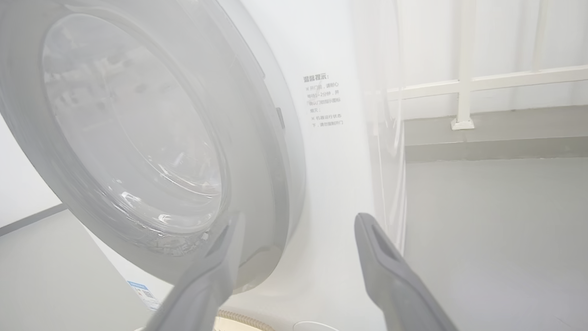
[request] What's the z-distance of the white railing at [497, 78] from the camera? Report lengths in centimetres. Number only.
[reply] 83.0
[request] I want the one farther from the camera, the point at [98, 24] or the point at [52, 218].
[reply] point at [52, 218]
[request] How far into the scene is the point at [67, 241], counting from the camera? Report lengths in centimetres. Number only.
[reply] 111.6
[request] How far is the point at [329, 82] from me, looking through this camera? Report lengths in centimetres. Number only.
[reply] 22.7
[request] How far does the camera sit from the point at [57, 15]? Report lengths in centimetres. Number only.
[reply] 26.4
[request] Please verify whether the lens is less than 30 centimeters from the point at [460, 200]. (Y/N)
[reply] N
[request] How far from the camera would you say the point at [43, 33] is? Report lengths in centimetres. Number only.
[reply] 28.5
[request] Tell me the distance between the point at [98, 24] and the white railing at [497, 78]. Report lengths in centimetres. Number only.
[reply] 98.5
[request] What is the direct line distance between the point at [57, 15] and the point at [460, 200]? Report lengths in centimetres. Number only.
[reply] 84.4
